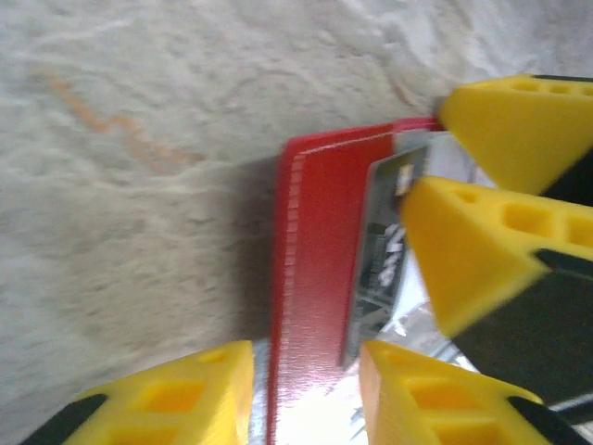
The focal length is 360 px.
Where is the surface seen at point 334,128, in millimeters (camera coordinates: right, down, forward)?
(11, -30, 114)

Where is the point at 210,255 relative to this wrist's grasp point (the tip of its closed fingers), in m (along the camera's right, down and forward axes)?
(-0.025, -0.026, 0.004)

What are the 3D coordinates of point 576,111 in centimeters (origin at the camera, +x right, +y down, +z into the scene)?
(10.0, -4.0, 13.0)

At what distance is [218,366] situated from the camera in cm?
7.4

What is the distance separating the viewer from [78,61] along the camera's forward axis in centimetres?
6.2

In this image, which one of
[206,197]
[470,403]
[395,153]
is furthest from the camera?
[395,153]

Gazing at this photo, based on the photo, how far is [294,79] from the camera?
96 millimetres

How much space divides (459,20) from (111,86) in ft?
0.45

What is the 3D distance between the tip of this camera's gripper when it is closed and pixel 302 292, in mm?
28

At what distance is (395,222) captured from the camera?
147mm

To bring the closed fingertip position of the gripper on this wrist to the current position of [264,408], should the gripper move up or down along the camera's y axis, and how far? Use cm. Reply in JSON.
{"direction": "down", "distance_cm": 3.7}

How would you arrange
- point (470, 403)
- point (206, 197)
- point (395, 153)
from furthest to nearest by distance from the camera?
point (395, 153), point (206, 197), point (470, 403)

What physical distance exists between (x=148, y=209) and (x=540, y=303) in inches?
3.43

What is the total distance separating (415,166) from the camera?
148 millimetres

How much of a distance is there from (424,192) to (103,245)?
0.262 ft

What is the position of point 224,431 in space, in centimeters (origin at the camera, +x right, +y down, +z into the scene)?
(-1.4, 3.8, 6.5)

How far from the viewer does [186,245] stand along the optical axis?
9.0 centimetres

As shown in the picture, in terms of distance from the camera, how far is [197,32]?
0.244 ft

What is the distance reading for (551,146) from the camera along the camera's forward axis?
140mm

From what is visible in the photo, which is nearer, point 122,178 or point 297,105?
point 122,178

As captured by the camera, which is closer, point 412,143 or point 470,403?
point 470,403

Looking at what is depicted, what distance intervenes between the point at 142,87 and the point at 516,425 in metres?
0.09

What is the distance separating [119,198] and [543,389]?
0.11 metres

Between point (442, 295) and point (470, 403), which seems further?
point (442, 295)

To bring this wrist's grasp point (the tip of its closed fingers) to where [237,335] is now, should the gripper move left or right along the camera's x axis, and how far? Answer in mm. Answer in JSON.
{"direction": "left", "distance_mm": 21}

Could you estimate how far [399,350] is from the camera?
0.268 feet
